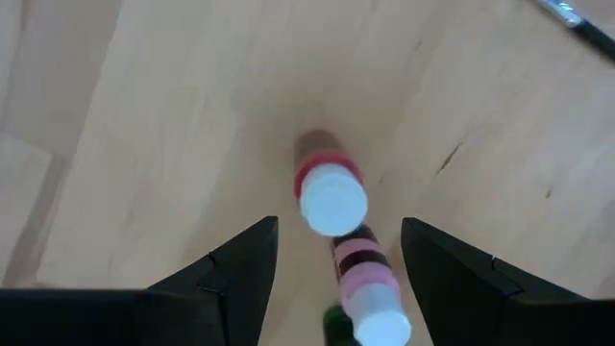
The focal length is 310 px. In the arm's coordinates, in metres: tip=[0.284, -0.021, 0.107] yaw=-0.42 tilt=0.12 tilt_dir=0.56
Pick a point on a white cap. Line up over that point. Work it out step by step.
White cap: at (333, 197)
Going straight down, the gripper lands at: (332, 211)
Offset right in the image ≈ 0.001 m
Offset up in the image ≈ 0.006 m
Image right, in the arm's axes = (cos(yaw), sin(yaw)) = (cos(-0.42), sin(-0.42)) = (0.913, -0.408)
Image up, in the arm's axes = (-sin(yaw), cos(yaw)) = (0.408, 0.913)
Move = offset right × image right + offset up × image up = 0.001 × (0.913, -0.408) + 0.006 × (0.408, 0.913) = (0.003, 0.005) m
New position = tip + move = (0.284, -0.021) + (0.003, 0.005) = (0.287, -0.016) m
Length of the move = √(0.003² + 0.005²) = 0.006 m
Lined up before the move (within 0.02 m)? 0.006 < 0.02, so yes
